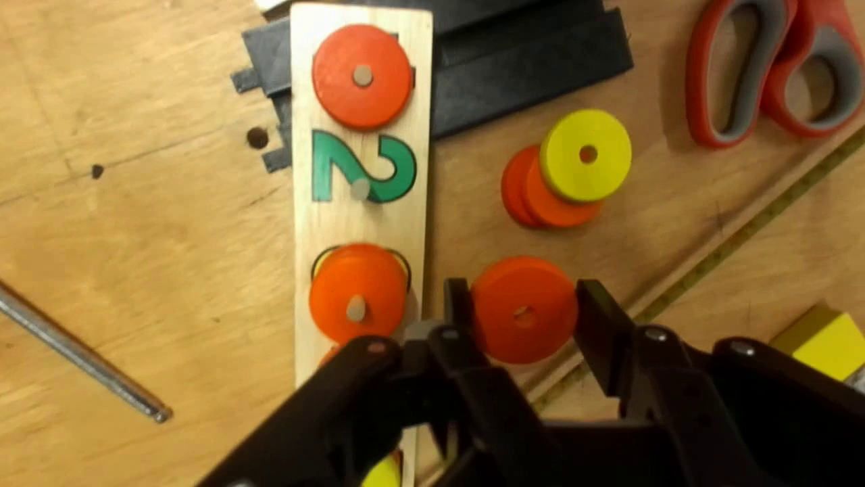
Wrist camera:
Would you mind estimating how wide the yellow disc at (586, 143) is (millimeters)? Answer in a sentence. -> The real-world width of the yellow disc at (586, 143) is close to 36 mm.
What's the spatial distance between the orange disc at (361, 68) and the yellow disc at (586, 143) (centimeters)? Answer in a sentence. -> A string stretched from the orange disc at (361, 68) to the yellow disc at (586, 143) would measure 9.2 cm.
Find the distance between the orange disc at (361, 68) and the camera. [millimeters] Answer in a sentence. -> The distance between the lens and the orange disc at (361, 68) is 179 mm.
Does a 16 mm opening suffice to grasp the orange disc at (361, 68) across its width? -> no
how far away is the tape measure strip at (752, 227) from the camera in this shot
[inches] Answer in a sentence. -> The tape measure strip at (752, 227) appears at a camera distance of 9.3 in.
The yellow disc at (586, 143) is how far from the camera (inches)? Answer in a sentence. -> In camera coordinates, the yellow disc at (586, 143) has a depth of 7.8 in.
